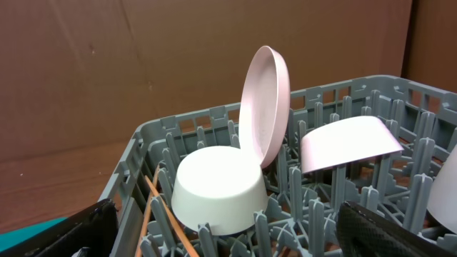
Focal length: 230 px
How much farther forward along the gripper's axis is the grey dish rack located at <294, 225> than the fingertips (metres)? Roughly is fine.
0.14 m

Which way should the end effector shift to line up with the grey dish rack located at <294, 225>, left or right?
right

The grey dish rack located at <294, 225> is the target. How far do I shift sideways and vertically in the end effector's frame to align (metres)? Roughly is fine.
right: 0.08 m, down: 0.15 m

